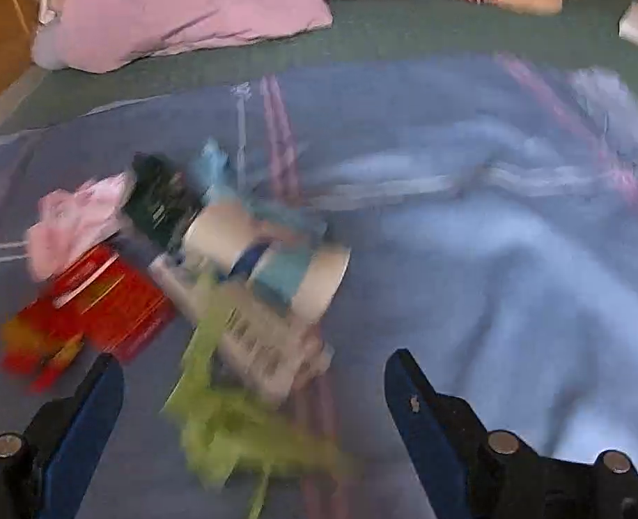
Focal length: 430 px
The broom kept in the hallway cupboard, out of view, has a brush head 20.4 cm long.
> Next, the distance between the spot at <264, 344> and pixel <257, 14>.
59.2 centimeters
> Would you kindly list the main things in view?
A pile of crumpled wrappers and packets, a cup-like cylinder, a large bedsheet, a pillow-like item and two gripper jaws are in view.
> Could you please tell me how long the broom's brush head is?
The broom's brush head is 20.4 cm long.
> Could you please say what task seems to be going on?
The gripper seems to be picking up or clearing a pile of litter from the fabric.
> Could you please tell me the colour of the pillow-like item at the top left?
Pink
